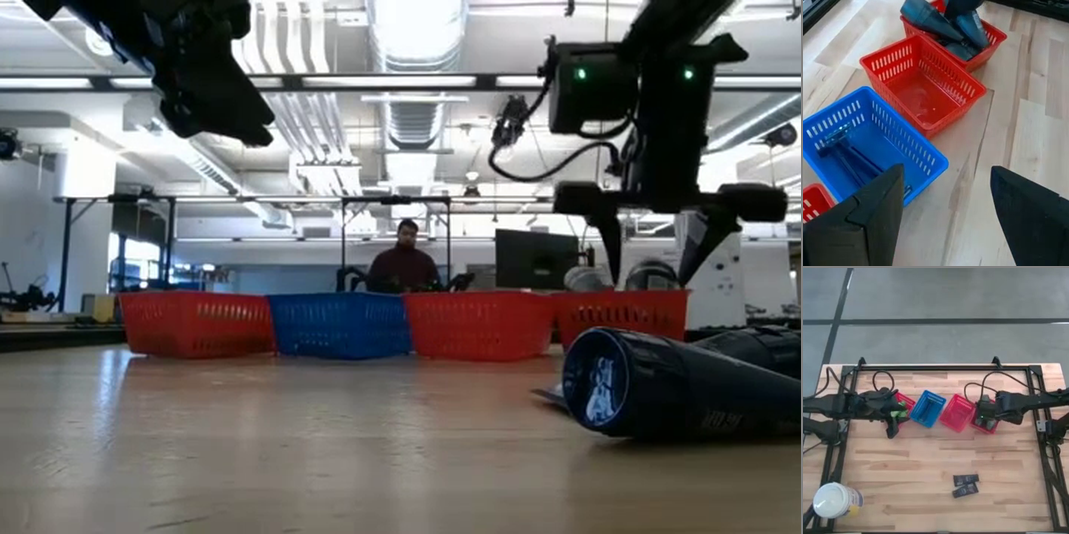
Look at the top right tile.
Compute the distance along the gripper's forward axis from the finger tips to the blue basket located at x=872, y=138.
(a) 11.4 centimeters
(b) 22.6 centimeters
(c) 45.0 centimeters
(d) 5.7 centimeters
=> b
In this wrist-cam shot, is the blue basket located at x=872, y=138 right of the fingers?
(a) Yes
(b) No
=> b
